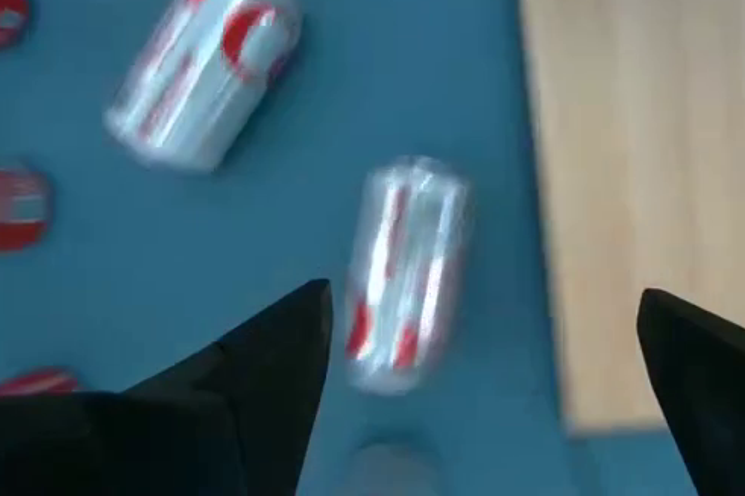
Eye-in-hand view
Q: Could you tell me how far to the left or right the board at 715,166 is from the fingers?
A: Maybe 133 millimeters to the right.
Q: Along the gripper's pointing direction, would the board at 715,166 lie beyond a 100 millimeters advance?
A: yes
